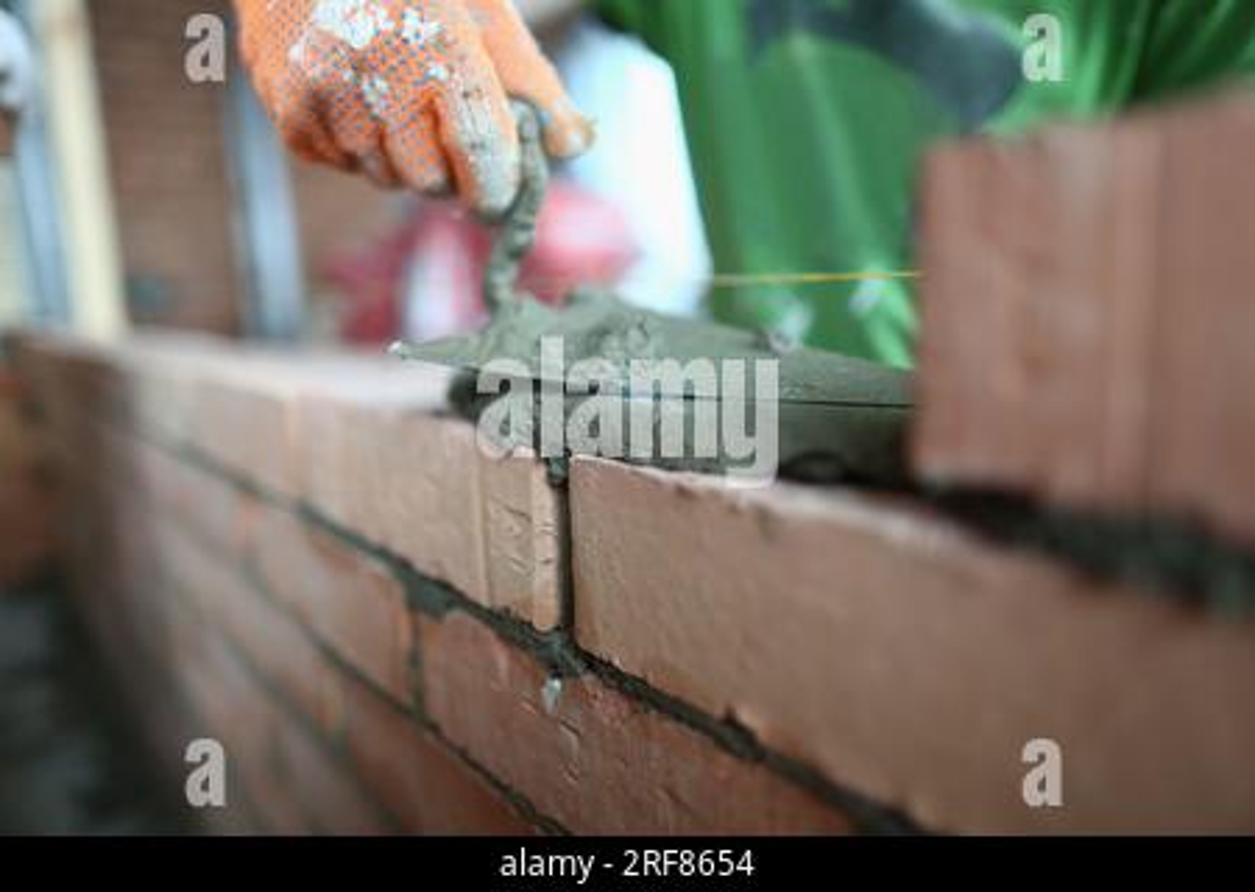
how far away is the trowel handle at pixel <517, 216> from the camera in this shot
43.7 cm.
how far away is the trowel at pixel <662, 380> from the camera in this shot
34.8 cm.
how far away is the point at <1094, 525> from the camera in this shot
22.8 cm.
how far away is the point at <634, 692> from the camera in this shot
34.9 cm.
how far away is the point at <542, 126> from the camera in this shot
42.3 cm.
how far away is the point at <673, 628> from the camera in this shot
32.2 cm.
